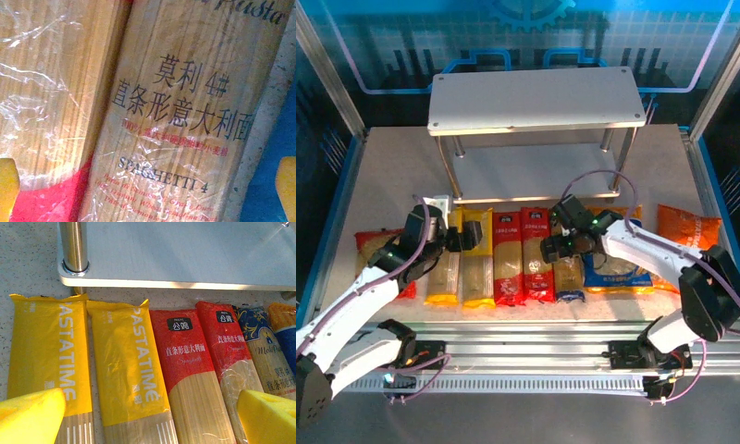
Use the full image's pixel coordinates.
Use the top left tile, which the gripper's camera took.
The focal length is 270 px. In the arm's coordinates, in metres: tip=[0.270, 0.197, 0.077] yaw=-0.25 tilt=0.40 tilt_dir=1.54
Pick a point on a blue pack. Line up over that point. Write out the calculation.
Blue pack: pixel (196, 76)
Spot straight below the gripper: (153, 139)
Offset right in the image ≈ 0.020 m
Offset up in the image ≈ 0.030 m
Image right, in the arm's axes = (cos(yaw), sin(yaw)) = (cos(-0.25), sin(-0.25)) = (0.969, -0.247)
Image up, in the arm's axes = (-sin(yaw), cos(yaw)) = (0.247, 0.969)
Move = offset right * image right + offset up * image up = 0.020 * (0.969, -0.247) + 0.030 * (0.247, 0.969) = (0.027, 0.024) m
Goal = tip + move = (0.270, 0.197) + (0.027, 0.024) = (0.297, 0.221) m
Length of the move = sqrt(0.027^2 + 0.024^2) = 0.036 m
Lined up before moving (within 0.02 m)? 0.036 >= 0.02, so no
